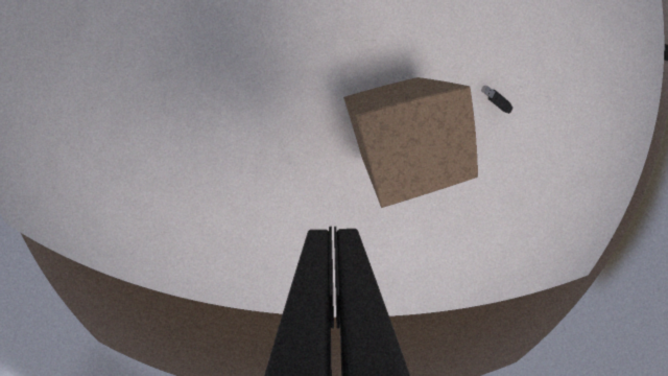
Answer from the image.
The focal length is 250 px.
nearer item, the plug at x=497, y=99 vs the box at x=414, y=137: the box
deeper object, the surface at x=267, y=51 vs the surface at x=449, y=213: the surface at x=449, y=213
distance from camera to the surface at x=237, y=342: 192.8 cm
